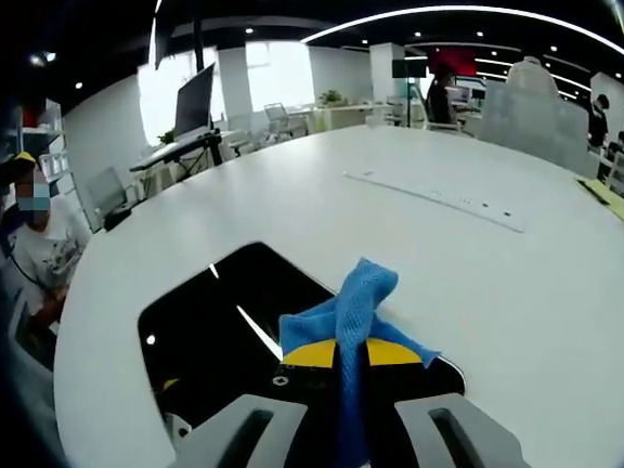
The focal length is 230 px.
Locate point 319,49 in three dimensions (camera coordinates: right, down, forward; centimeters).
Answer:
(0.5, -471.1, 443.3)

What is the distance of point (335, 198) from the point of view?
31.0cm

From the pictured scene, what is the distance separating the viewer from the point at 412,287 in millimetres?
160

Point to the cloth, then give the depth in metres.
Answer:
[350, 304], 0.114 metres

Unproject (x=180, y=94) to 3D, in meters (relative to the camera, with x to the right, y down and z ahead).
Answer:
(-0.586, -0.592, 0.728)

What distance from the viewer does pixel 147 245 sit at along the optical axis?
0.297 metres

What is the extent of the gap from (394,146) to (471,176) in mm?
252

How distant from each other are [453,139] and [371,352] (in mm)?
809

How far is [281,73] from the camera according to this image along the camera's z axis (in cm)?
428.0

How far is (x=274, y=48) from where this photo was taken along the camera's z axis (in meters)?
3.907

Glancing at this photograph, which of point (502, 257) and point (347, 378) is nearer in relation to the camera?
point (347, 378)

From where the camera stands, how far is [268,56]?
3942 millimetres

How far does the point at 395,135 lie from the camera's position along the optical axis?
2.264ft

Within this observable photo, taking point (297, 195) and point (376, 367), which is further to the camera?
point (297, 195)

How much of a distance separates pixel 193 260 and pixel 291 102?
5.475 m

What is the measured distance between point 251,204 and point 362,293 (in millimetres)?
268

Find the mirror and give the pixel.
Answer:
(233, 326)

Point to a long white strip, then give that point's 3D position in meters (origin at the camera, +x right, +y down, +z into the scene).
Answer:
(433, 198), at (0.160, -0.048, 0.271)

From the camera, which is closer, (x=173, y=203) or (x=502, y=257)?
(x=502, y=257)

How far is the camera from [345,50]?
477.0 cm
